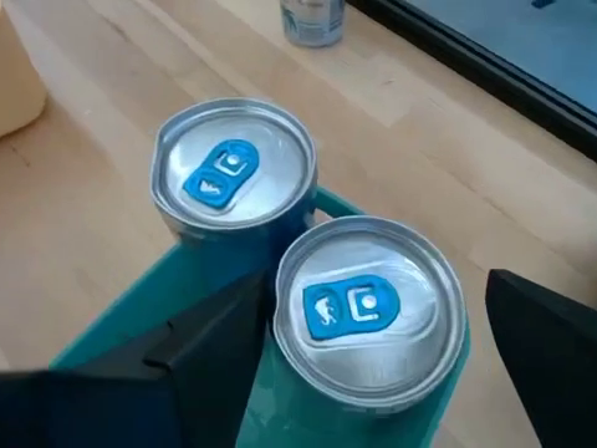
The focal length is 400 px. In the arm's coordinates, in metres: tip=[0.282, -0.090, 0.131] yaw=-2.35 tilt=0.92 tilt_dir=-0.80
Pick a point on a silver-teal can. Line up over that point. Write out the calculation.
Silver-teal can: pixel (371, 312)
Where the gripper would land: (384, 290)
Gap right in the image: about -0.004 m
Gap up in the image: about -0.006 m
Image right, in the arm's axes = (cos(yaw), sin(yaw)) = (cos(-2.35), sin(-2.35)) = (-0.703, -0.711)
Image up, in the arm's axes = (-sin(yaw), cos(yaw)) = (0.711, -0.703)
Move = gap right * image right + gap up * image up = -0.004 * (-0.703, -0.711) + (-0.006) * (0.711, -0.703) = (-0.001, 0.007) m
Target = tip + move = (0.282, -0.090) + (-0.001, 0.007) = (0.281, -0.083) m
Distance to move = sqrt((-0.001)^2 + 0.007^2) = 0.007 m
Already lined up (within 0.02 m)? 0.007 < 0.02, so yes
